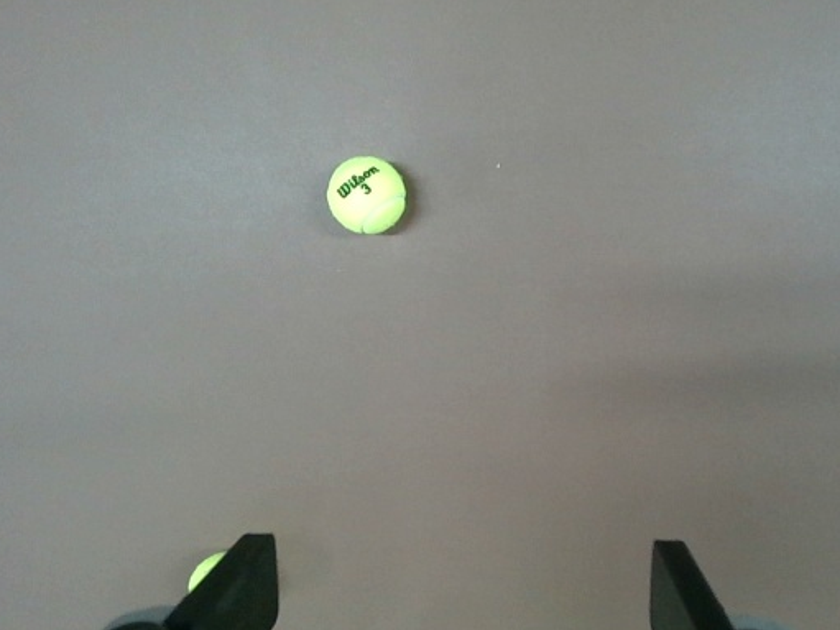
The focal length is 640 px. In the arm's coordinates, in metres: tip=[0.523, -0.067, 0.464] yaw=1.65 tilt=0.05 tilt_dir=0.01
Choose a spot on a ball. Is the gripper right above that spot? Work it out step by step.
Ball: pixel (367, 194)
Where the gripper would land: (496, 331)
Error right in the image ≈ -0.107 m
Error up in the image ≈ 0.130 m
Image right, in the arm's axes = (cos(yaw), sin(yaw)) = (cos(1.65), sin(1.65)) = (-0.079, 0.997)
Image up, in the arm's axes = (-sin(yaw), cos(yaw)) = (-0.997, -0.079)
Move = error right × image right + error up × image up = -0.107 × (-0.079, 0.997) + 0.130 × (-0.997, -0.079) = (-0.121, -0.117) m
Goal = tip + move = (0.523, -0.067) + (-0.121, -0.117) = (0.402, -0.184) m
Length of the move = √((-0.121)² + (-0.117)²) = 0.168 m
Lined up (within 0.02 m)? 0.168 ≥ 0.02, so no
